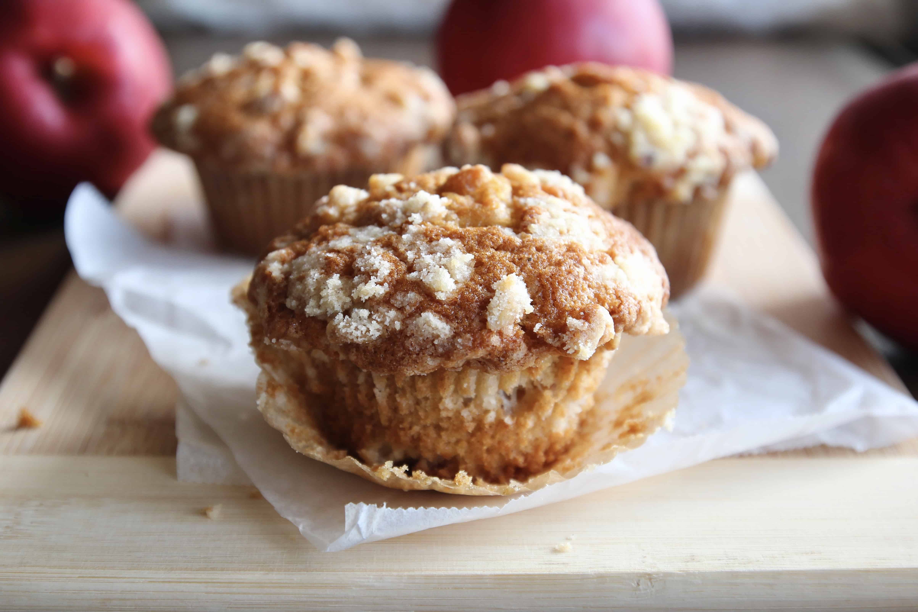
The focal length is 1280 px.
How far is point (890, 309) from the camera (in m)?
0.315
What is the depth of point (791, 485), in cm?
25.4
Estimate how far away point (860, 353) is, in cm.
31.0
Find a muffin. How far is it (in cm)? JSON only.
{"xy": [452, 326], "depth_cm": 22.6}
